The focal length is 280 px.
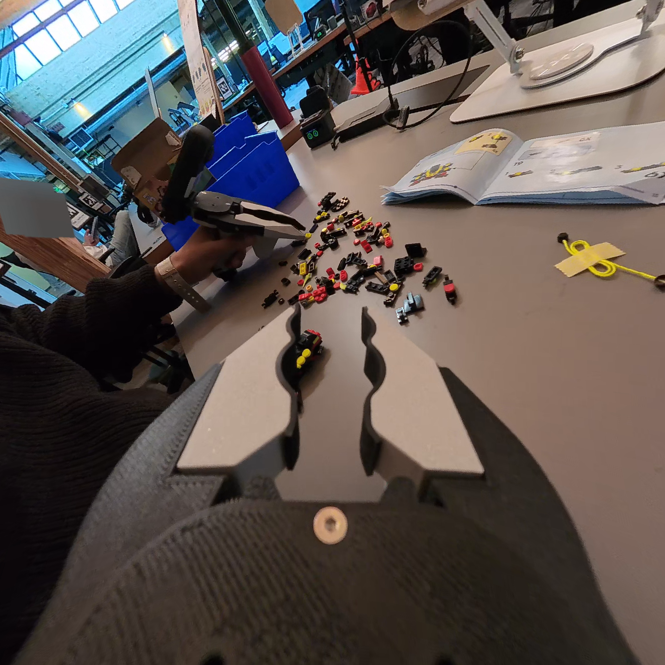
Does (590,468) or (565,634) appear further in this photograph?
(590,468)

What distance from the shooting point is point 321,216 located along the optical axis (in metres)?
0.43

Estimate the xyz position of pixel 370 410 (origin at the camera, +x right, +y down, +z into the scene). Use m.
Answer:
(0.010, 0.022, 0.078)

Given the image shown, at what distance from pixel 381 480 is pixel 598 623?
0.463ft

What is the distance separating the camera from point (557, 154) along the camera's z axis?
26.4 centimetres

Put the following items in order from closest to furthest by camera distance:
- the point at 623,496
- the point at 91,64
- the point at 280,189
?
the point at 623,496
the point at 280,189
the point at 91,64

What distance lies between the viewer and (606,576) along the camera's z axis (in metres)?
0.11

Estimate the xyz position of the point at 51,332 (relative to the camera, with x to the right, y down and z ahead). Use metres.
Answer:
(-0.366, 0.000, 0.363)

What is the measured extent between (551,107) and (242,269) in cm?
45.8

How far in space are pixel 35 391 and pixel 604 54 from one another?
69.1 centimetres

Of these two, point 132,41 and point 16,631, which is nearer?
point 16,631

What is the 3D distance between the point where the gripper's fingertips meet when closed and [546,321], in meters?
0.14

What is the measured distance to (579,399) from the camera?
0.15 meters

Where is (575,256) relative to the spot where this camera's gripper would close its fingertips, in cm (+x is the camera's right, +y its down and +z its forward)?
(17.2, -3.9, 4.5)

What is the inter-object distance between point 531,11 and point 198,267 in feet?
10.72

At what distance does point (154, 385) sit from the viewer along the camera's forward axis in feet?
5.75

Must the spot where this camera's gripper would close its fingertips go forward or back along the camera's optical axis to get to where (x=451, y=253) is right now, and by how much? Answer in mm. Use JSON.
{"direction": "forward", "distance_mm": 108}

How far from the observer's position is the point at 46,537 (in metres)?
0.17

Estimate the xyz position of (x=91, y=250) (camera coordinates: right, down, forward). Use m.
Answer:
(-1.761, -0.601, 2.037)

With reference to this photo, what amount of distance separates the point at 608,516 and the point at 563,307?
119 millimetres

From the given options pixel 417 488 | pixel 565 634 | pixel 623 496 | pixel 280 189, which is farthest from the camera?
pixel 280 189

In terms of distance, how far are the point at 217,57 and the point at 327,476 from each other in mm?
6055

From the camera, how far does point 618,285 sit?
175mm

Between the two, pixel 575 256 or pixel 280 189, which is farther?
pixel 280 189

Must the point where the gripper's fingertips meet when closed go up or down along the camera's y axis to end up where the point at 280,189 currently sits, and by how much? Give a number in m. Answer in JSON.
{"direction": "up", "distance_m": 0.277}

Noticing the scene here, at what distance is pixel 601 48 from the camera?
0.33 meters

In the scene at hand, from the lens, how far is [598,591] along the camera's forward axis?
0.150ft
